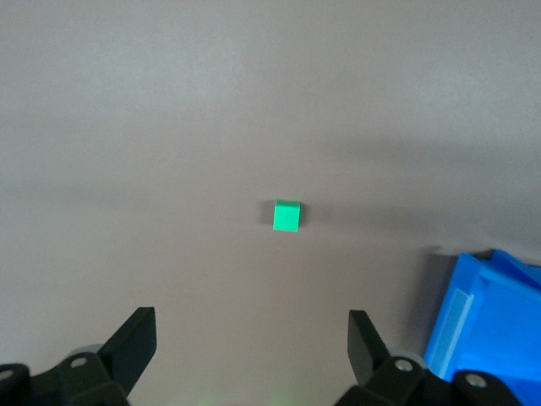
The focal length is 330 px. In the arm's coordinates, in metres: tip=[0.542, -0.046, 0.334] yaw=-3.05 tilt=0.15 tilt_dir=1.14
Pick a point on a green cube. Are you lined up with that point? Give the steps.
Green cube: at (286, 211)
Spot straight below the gripper: (282, 200)
Error right in the picture ≈ 0.005 m
Error up in the picture ≈ -0.012 m
Picture right, in the arm's axes = (cos(yaw), sin(yaw)) = (cos(-3.05), sin(-3.05)) = (-0.996, -0.091)
Picture up, in the arm's axes = (-sin(yaw), cos(yaw)) = (0.091, -0.996)
Move = error right · picture right + error up · picture up = 0.005 · (-0.996, -0.091) + (-0.012) · (0.091, -0.996) = (-0.006, 0.011) m
Goal = tip + move = (0.542, -0.046) + (-0.006, 0.011) = (0.536, -0.035) m
Distance to move = √((-0.006)² + 0.011²) = 0.013 m
Lined up (within 0.02 m)? 0.013 < 0.02, so yes
